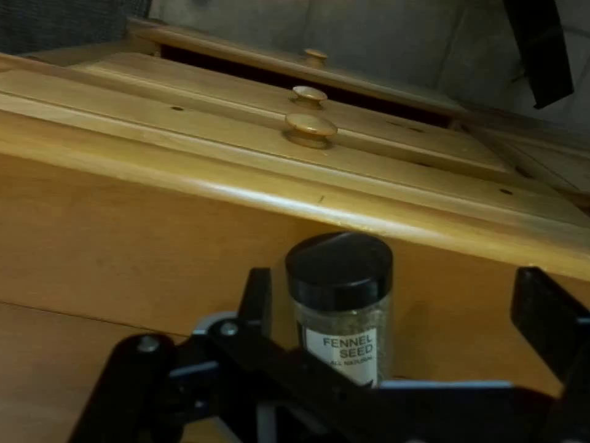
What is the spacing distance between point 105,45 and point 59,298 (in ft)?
1.844

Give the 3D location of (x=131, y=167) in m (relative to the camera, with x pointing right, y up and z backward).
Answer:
(-0.074, 0.024, -0.208)

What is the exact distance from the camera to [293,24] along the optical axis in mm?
893

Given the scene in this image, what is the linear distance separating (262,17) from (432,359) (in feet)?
2.673

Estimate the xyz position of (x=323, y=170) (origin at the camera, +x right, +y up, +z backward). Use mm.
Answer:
(22, 39, -346)

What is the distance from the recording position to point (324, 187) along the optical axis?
8.91 inches

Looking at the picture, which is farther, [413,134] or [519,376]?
[413,134]

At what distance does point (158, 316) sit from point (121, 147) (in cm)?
8.6

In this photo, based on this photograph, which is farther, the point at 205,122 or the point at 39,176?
the point at 205,122

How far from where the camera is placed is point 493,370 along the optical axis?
0.241 metres

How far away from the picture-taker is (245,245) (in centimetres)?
21.5

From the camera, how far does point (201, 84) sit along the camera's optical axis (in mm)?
526

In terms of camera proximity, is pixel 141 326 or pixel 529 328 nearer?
pixel 529 328

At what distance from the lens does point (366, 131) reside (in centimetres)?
51.0

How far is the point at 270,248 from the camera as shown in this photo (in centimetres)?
21.5

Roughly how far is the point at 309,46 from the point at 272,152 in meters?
0.632

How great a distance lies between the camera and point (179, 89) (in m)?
0.478

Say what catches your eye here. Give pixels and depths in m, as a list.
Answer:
- brown wooden bench (68, 234): 0.217 m
